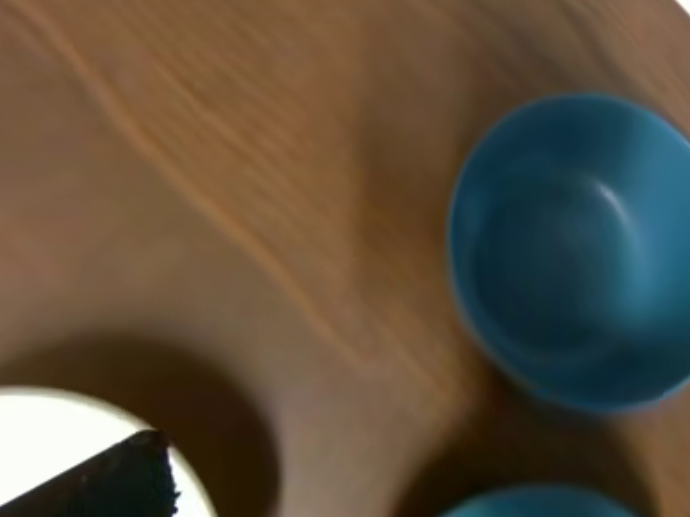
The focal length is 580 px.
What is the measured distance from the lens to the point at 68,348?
1.031 ft

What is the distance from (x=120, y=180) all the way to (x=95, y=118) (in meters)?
0.038

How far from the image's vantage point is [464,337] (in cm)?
33.5

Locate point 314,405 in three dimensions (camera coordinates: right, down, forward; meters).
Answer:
(-0.015, 0.079, 0.320)

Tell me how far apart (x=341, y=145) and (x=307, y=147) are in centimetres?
2.0

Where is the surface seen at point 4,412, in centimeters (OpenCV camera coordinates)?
(-13.9, 6.4, 26.5)

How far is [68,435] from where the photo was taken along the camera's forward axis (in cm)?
28.8

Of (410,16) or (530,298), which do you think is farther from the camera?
(410,16)

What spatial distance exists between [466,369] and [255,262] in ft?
0.439

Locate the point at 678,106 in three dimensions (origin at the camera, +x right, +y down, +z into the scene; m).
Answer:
(0.237, -0.109, 0.380)

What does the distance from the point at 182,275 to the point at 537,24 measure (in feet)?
0.917

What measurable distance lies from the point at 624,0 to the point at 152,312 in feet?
1.236

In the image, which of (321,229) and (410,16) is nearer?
(321,229)

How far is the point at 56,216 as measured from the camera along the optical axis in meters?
0.325

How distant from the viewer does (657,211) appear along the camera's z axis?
0.328 meters

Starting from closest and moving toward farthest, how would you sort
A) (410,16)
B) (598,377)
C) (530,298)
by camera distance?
1. (598,377)
2. (530,298)
3. (410,16)

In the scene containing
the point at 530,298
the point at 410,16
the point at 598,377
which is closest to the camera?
the point at 598,377

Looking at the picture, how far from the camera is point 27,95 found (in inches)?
13.18

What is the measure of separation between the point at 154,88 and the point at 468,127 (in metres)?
0.184

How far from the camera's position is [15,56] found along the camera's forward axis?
1.110 feet

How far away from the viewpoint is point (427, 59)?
1.197ft

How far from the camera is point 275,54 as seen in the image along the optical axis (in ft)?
1.162

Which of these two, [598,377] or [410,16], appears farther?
[410,16]
